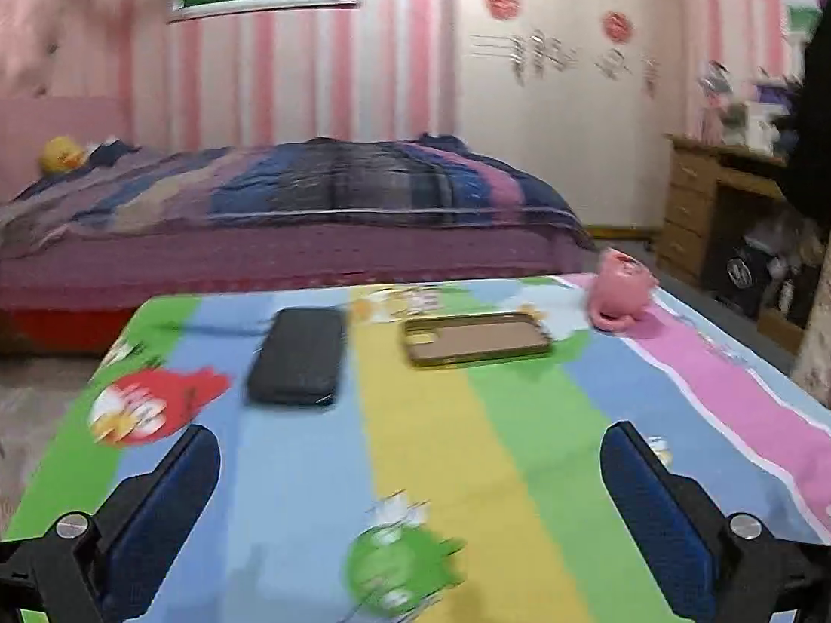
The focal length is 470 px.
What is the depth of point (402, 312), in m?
0.523
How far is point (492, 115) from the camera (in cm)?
246.8
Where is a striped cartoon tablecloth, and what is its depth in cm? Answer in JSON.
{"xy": [295, 574], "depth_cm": 22.0}
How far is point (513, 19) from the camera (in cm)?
227.5
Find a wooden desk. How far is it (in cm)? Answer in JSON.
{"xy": [709, 204], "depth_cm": 186.4}
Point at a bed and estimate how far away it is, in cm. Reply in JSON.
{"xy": [272, 212], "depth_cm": 116.2}
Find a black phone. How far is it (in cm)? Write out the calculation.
Position in the image: (298, 366)
Edge pixels: (254, 357), (344, 359)
Size in pixels = √((344 - 254)² + (359 - 357)²) = 90 px
True size ≈ 8.3 cm
Distance = focal length · true size / size in pixels = 470 · 8.3 / 90 = 43.3 cm
